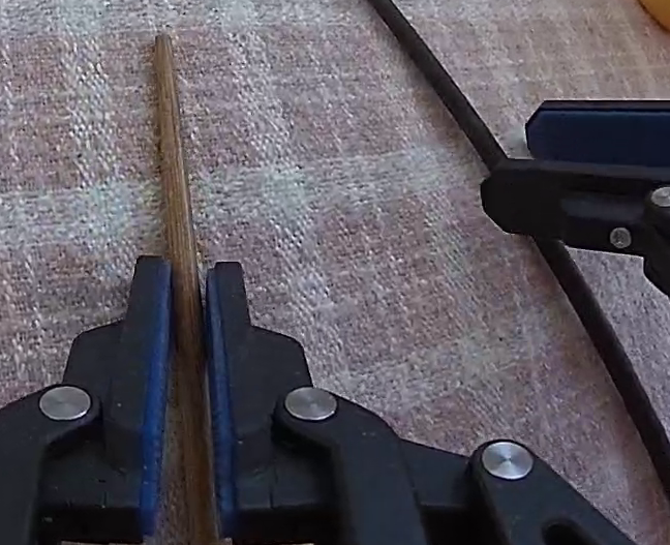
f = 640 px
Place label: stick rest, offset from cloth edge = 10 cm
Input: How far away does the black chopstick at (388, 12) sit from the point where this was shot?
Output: ~16.2 cm
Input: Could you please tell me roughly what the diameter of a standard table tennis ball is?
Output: About 40 mm
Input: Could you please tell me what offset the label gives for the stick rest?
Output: 10 cm
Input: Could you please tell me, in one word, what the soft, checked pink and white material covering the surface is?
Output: Cloth
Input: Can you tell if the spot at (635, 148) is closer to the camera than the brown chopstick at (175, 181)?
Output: no
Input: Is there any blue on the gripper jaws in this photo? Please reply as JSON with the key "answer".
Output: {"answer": "yes"}
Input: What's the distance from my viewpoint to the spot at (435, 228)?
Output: ~15.5 cm
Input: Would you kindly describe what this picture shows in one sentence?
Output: Two black grippers with blue pads are seen over a pink and white checked cloth, with a thin brown stick between the jaws of the nearer one and a long dark rod by the other.
